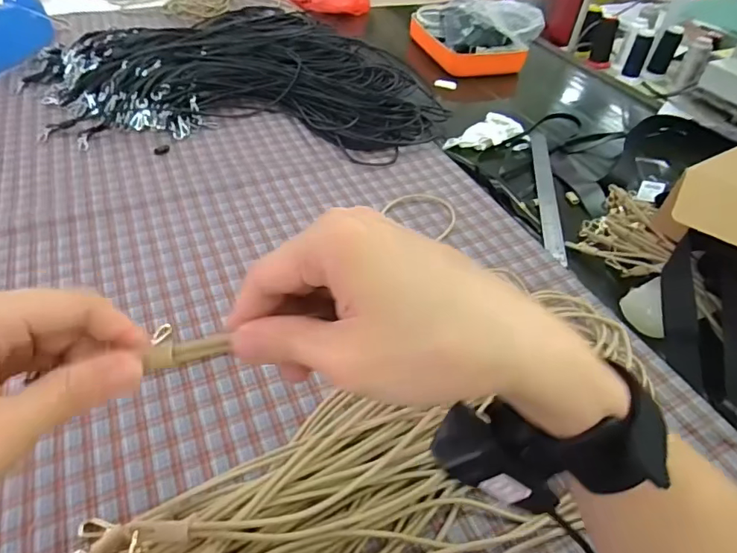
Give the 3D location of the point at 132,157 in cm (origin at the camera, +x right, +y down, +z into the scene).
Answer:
(-33.7, -17.0, 68.7)

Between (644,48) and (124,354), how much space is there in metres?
1.320

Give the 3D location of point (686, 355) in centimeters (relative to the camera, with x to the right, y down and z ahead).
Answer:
(32.6, 8.0, 49.4)

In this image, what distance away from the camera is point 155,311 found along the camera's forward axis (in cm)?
48.7

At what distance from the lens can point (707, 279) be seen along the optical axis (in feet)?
1.777

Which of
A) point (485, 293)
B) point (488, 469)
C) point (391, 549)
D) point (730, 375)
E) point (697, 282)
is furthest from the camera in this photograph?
point (697, 282)

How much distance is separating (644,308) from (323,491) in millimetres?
398

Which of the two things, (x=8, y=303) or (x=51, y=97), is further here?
(x=51, y=97)

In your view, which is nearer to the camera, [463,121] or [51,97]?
[51,97]

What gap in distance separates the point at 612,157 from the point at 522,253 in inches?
13.99

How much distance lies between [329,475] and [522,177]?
0.581 metres

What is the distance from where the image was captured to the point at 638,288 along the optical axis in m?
0.542

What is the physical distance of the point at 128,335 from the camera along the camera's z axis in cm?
23.4

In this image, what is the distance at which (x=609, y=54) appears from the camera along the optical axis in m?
1.204

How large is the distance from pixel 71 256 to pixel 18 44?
23.68 inches

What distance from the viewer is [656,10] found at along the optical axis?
124.9 cm

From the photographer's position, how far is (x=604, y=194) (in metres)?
0.720

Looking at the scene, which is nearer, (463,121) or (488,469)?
(488,469)

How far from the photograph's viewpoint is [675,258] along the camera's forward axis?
21.50 inches

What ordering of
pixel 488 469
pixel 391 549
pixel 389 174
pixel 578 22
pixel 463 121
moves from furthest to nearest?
pixel 578 22, pixel 463 121, pixel 389 174, pixel 391 549, pixel 488 469

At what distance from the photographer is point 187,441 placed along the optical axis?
39.4 cm

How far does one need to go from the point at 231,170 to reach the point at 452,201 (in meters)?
0.310

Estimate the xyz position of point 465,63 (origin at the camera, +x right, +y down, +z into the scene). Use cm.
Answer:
(20.4, -44.9, 101.7)
